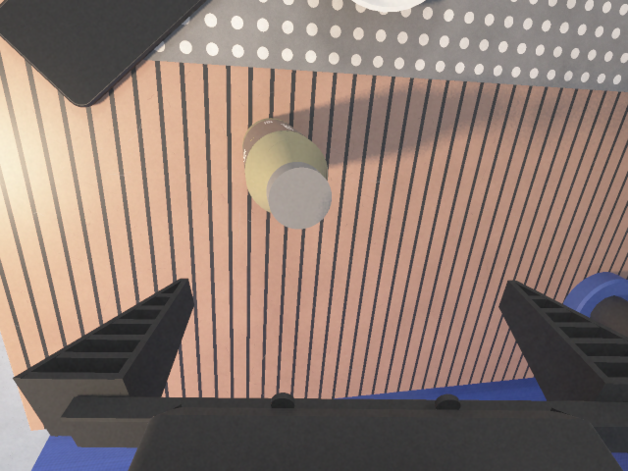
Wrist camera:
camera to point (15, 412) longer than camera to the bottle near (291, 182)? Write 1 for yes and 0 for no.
1
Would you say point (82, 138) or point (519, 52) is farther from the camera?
point (519, 52)
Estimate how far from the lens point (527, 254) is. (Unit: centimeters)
roughly 40.3 cm
